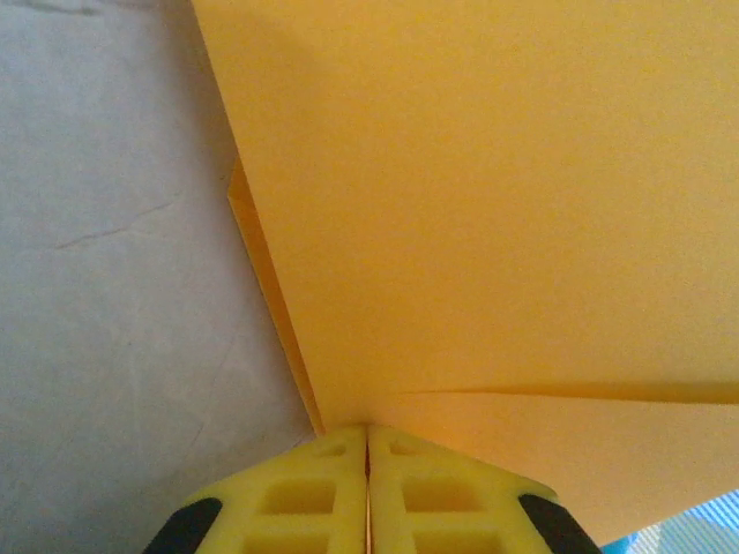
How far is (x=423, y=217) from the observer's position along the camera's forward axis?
7.9cm

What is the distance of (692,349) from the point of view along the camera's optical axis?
0.284 feet

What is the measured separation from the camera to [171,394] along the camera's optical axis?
0.072 m

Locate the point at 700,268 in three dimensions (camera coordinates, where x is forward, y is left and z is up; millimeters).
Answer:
(82, -61, 2)

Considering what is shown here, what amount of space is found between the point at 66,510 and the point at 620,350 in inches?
3.77

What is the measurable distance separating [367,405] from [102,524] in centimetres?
4.9

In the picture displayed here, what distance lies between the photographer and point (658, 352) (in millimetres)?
87

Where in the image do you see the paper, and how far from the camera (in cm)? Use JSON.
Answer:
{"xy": [485, 231], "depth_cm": 8.1}

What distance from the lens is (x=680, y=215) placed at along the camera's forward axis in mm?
79

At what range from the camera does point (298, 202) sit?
7.5cm

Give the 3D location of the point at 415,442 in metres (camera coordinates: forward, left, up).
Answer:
(0.080, -0.009, -0.029)

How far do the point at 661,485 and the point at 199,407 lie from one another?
0.103 m

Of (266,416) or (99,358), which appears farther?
(266,416)

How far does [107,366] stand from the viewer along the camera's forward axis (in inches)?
2.48

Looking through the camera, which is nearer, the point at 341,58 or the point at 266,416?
the point at 341,58

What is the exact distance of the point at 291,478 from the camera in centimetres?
7.0

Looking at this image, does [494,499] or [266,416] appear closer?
[494,499]
